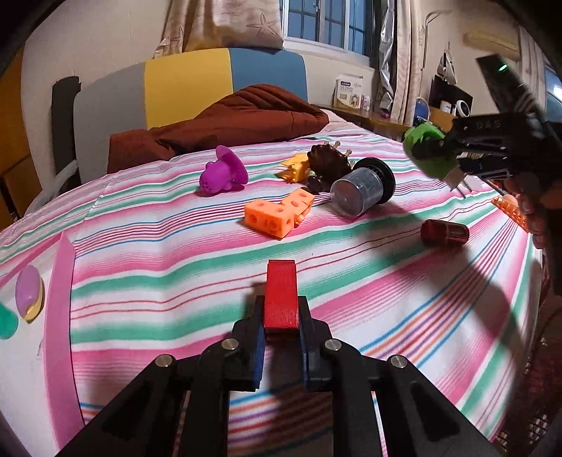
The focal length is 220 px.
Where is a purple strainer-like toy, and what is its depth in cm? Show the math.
Position in the image: (221, 172)
Endpoints: (213, 195), (237, 156)
Size in the image = √((237 - 213)² + (195 - 156)²) = 46 px
True size ≈ 5.0 cm
Depth = focal length × true size / size in the image = 220 × 5.0 / 46 = 23.9 cm
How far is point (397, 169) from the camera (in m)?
0.360
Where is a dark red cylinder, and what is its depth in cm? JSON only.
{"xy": [444, 232], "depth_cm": 17.4}
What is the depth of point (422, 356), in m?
0.099
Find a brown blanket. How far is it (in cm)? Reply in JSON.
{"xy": [225, 127], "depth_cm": 36.7}
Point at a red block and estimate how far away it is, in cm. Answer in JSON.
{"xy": [280, 292], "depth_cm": 10.2}
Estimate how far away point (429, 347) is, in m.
0.103
